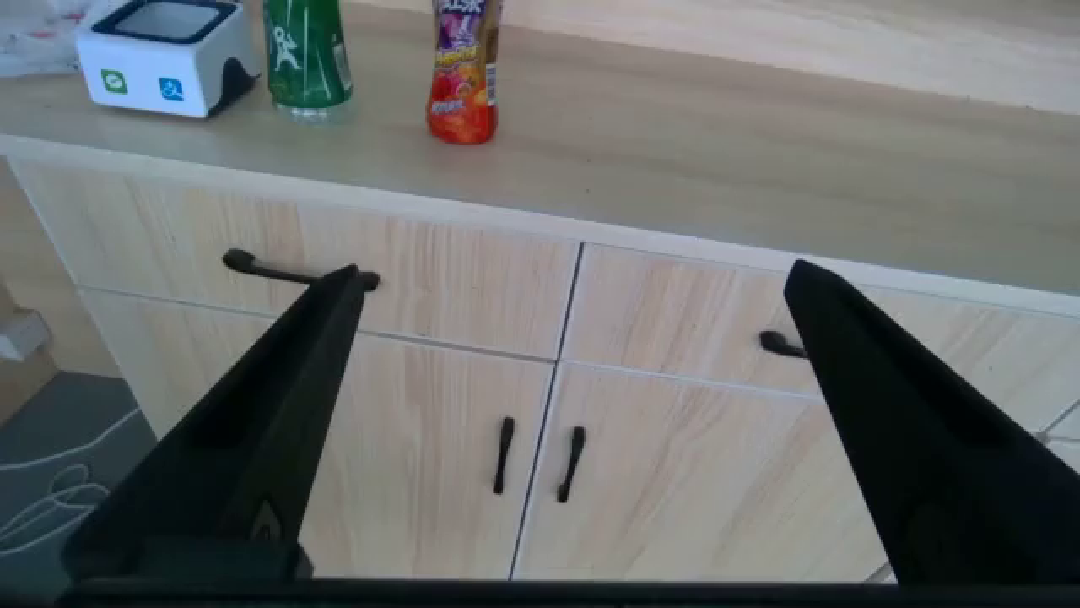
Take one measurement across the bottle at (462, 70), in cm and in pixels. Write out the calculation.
Actual size: about 5.0 cm
Edges: (433, 70), (494, 72)
Apparent size = sqrt((494 - 433)^2 + (72 - 70)^2) = 61 px
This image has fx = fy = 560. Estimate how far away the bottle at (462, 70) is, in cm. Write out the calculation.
Depth = focal length * actual size / apparent size = 560 * 5.0 / 61 = 45.9 cm
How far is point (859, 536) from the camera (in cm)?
70.2
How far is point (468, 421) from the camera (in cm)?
57.6
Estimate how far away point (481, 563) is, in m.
0.82
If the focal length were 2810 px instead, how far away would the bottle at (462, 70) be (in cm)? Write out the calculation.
Depth = focal length * actual size / apparent size = 2810 * 5.0 / 61 = 230.3 cm
